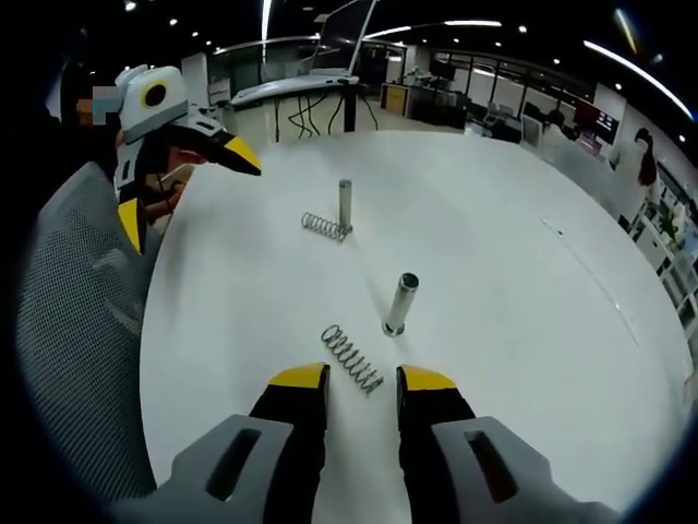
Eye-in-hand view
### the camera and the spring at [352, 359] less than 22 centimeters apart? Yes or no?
Yes

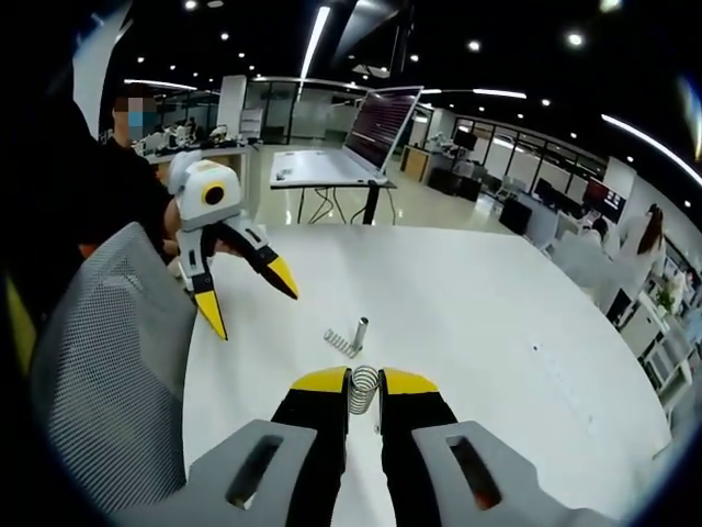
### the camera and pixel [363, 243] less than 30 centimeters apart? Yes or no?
No

